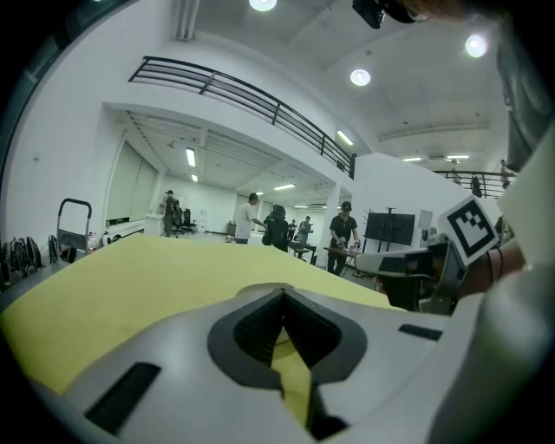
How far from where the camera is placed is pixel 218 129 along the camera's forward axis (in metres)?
1.898

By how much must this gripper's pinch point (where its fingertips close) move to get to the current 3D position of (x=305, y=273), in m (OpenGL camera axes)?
(0.116, -0.185, -0.482)

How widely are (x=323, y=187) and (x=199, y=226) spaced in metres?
5.394

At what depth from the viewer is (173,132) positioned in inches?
84.28

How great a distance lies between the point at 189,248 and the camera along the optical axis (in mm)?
603

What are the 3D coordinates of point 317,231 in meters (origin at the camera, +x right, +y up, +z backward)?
(1.665, -0.341, -5.561)

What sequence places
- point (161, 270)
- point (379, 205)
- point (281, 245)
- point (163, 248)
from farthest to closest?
point (379, 205) > point (281, 245) > point (163, 248) > point (161, 270)

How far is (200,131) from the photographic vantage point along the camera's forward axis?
81.03 inches

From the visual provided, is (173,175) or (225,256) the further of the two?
(173,175)

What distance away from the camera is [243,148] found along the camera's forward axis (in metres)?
2.794

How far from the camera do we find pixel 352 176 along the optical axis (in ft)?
12.541

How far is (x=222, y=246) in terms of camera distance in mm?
791

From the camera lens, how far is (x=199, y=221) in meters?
5.387

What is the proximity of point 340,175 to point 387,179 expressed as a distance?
4.437ft

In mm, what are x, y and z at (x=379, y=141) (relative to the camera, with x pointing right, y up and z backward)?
(4262, 3490, -4257)

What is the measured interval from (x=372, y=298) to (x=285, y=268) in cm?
39.5

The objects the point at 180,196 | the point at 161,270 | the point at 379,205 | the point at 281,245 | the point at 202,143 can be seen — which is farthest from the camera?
the point at 180,196

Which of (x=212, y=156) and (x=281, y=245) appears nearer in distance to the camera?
(x=281, y=245)

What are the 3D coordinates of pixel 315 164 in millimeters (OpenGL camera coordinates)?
(822, 1361, -2814)

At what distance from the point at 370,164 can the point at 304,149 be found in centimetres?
238.4

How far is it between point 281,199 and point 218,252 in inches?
209.48

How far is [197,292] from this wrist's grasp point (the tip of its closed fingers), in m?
0.299

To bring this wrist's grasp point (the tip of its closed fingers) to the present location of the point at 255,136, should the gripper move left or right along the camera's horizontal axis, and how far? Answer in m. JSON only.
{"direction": "left", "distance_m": 0.432}

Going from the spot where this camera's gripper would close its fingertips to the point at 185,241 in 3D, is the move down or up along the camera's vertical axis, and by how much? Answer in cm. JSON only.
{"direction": "down", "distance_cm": 5.9}

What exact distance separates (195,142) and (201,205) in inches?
129.54

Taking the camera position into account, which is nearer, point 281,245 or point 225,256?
point 225,256

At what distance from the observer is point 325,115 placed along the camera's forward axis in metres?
3.174
